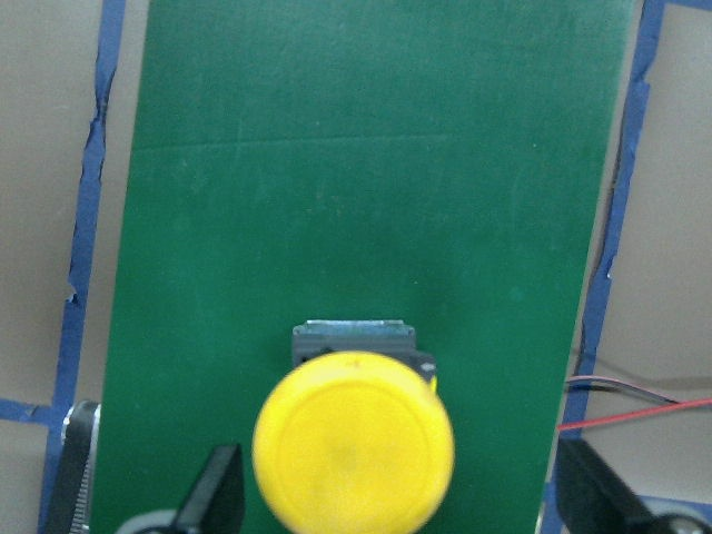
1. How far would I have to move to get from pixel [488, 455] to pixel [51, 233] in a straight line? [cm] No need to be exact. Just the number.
21
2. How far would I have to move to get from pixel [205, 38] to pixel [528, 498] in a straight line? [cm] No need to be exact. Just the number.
18
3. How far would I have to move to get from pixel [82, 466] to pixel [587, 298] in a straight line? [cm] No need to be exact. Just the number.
23
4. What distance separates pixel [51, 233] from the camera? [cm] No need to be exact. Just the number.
24
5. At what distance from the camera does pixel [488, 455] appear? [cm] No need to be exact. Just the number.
17
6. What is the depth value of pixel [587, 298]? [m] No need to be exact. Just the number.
0.24
